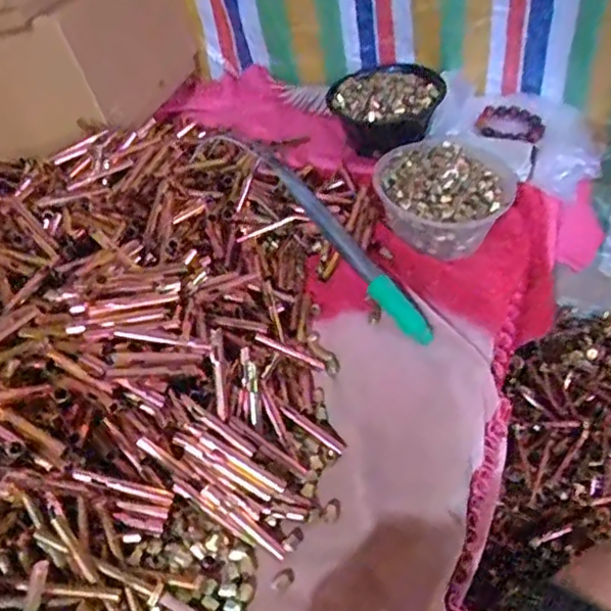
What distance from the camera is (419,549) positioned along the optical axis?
21.22 inches

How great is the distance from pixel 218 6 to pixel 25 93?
0.339 metres

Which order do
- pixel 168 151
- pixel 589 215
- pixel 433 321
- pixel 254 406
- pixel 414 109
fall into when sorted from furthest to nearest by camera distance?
1. pixel 589 215
2. pixel 414 109
3. pixel 168 151
4. pixel 433 321
5. pixel 254 406

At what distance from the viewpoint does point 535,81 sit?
2.955 feet

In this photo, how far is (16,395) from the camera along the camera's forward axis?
1.732 ft

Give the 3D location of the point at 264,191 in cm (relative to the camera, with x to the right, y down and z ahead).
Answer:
(-5.2, -14.4, 79.7)

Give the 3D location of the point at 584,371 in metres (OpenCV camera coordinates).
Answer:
(0.474, 0.112, 1.069)

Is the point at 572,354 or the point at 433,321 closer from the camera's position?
the point at 433,321

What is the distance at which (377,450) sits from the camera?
0.601 m

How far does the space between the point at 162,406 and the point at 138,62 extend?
0.779 m

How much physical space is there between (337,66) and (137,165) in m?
0.412

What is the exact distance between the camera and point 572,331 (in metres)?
1.147

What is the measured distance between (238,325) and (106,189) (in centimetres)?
26.6

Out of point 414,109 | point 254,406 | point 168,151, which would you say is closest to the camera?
point 254,406

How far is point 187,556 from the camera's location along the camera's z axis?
50.6 centimetres

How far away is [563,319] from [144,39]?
941 millimetres

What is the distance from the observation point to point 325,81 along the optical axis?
3.392 feet

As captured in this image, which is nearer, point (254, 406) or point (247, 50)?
point (254, 406)

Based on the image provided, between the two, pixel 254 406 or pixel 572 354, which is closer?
pixel 254 406

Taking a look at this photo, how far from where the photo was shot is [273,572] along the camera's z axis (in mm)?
509

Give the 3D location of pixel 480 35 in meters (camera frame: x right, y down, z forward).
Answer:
(0.260, -0.401, 0.937)

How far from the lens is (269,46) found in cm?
105.9

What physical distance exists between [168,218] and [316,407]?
0.273 metres
